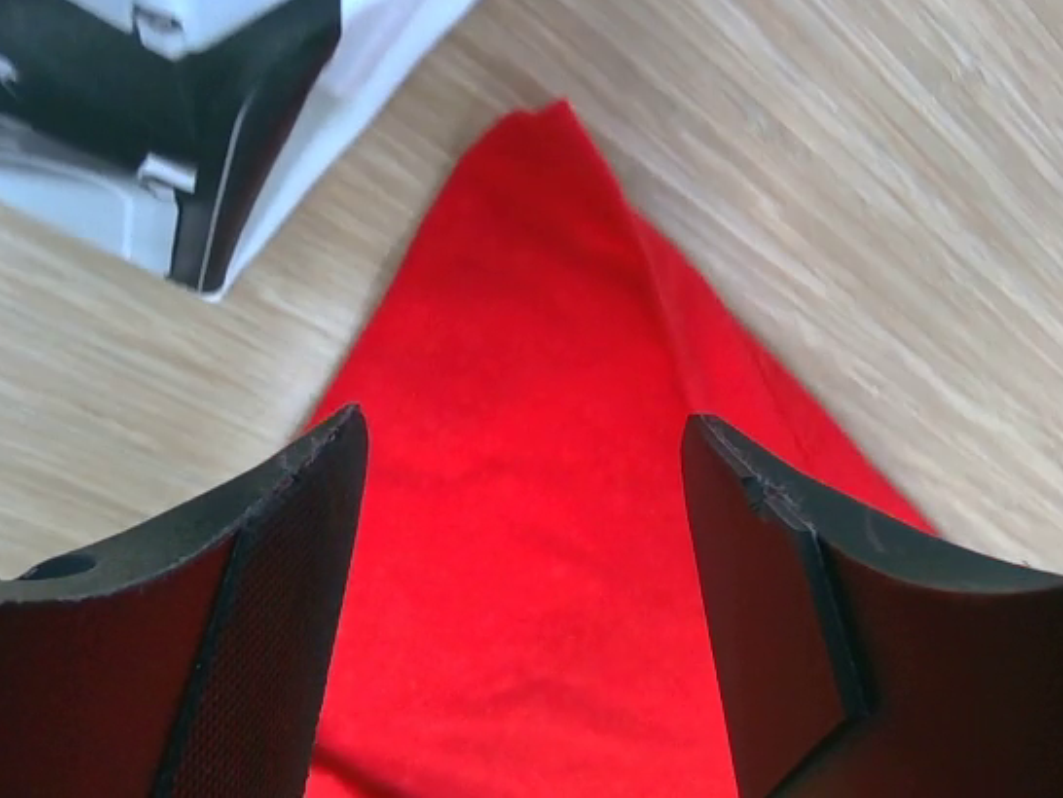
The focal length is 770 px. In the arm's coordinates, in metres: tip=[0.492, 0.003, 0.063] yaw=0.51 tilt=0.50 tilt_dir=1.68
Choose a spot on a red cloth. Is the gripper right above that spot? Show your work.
Red cloth: at (520, 656)
Spot straight below the gripper: (492, 334)
Gap right in the image ≈ 0.007 m
Gap up in the image ≈ -0.115 m
Image right, in the arm's axes = (cos(yaw), sin(yaw)) = (cos(0.51), sin(0.51)) = (0.873, 0.488)
Image up, in the arm's axes = (-sin(yaw), cos(yaw)) = (-0.488, 0.873)
Move = gap right × image right + gap up × image up = 0.007 × (0.873, 0.488) + (-0.115) × (-0.488, 0.873) = (0.062, -0.097) m
Goal = tip + move = (0.492, 0.003) + (0.062, -0.097) = (0.554, -0.094) m
Distance to move = √(0.062² + (-0.097)²) = 0.115 m
Lined up (within 0.02 m)? 0.115 ≥ 0.02, so no
